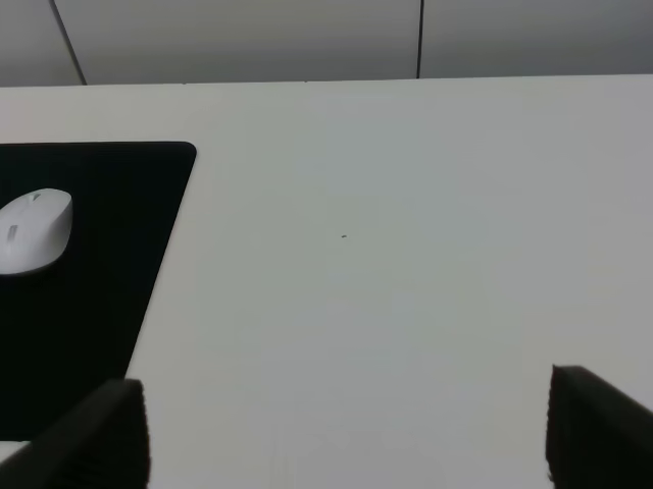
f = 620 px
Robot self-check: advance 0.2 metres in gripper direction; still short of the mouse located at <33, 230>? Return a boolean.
true
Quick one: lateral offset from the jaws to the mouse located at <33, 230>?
0.225 metres to the left
